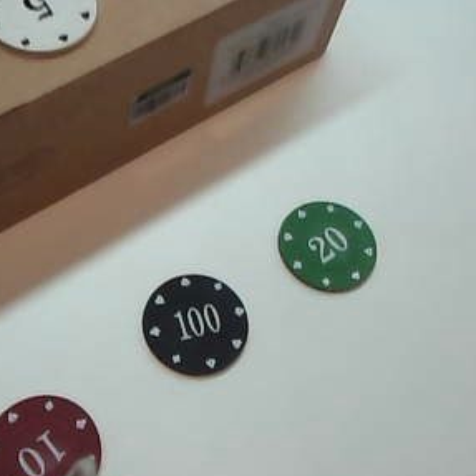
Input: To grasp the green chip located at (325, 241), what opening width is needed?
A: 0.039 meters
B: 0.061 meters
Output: A
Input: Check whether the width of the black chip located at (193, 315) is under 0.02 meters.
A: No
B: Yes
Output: A
